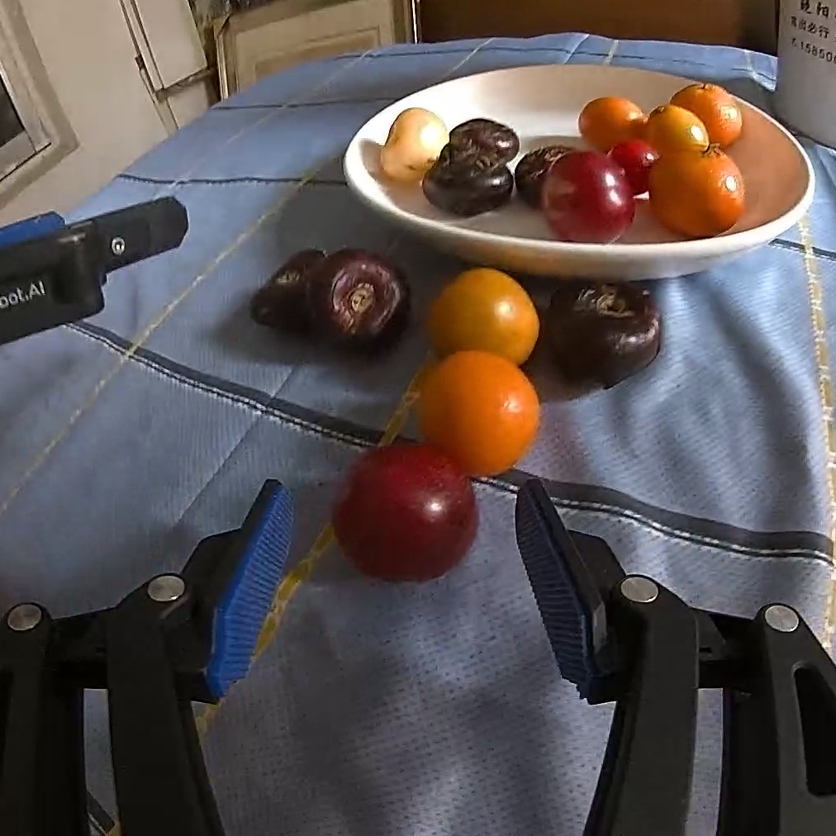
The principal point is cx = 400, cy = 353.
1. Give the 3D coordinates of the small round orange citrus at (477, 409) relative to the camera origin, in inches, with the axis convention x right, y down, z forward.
(0.8, 0.5, 5.4)
